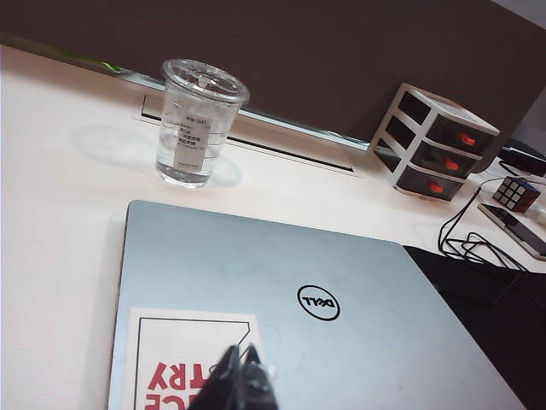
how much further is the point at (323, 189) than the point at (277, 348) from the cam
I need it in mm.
313 millimeters
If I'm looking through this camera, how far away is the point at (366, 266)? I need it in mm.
408 millimeters
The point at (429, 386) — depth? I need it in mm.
300 millimeters
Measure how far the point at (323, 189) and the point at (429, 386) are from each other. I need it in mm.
335 millimeters
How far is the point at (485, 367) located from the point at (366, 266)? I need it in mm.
136 millimeters
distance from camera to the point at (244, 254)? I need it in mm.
347 millimeters
